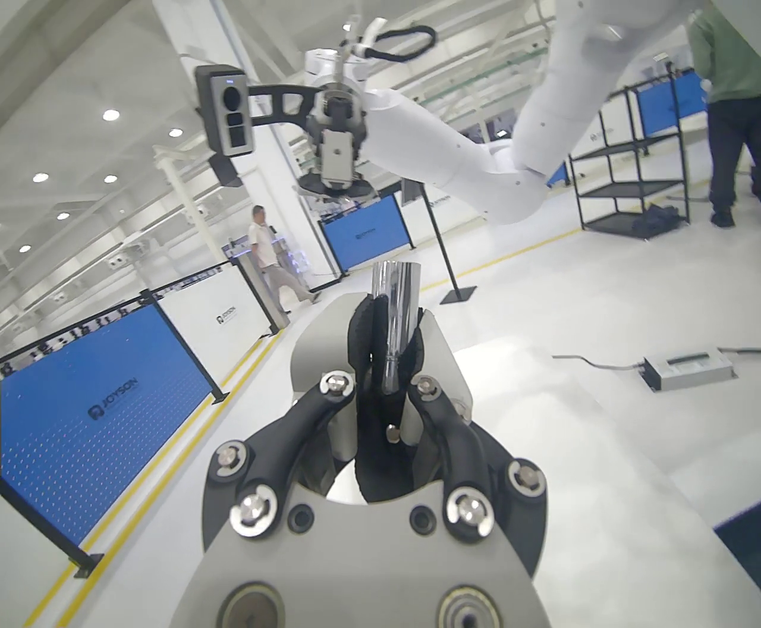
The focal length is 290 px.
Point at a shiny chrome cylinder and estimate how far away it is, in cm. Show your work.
Position in the image: (395, 280)
Edge pixels: (391, 393), (397, 261)
Size in the image = sqrt((397 - 391)**2 + (393 - 261)**2) = 132 px
Real size ~ 4.9 cm
Depth = focal length * real size / size in the image = 290 * 4.9 / 132 = 10.8 cm
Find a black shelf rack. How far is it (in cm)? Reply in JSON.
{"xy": [619, 223], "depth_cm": 238.6}
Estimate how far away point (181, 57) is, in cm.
376.1
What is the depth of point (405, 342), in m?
0.105
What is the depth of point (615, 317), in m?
1.484
